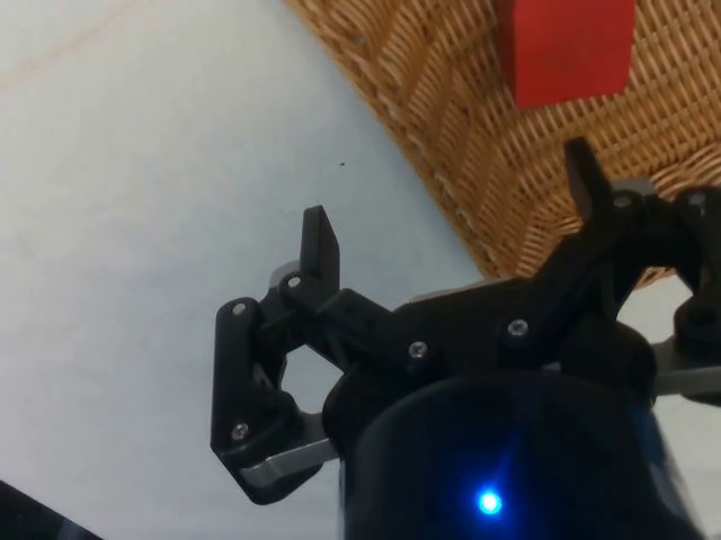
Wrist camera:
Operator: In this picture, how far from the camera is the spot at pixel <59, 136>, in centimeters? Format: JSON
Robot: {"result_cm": 39.6}
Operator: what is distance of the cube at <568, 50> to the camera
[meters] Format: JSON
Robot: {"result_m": 0.288}
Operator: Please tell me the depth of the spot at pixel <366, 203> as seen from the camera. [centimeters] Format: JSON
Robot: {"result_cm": 42.1}
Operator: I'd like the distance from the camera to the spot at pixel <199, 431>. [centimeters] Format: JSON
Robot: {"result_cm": 57.0}
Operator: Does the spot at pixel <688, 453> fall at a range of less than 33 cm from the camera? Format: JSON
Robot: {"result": false}
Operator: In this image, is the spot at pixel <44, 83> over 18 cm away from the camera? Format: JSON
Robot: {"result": true}
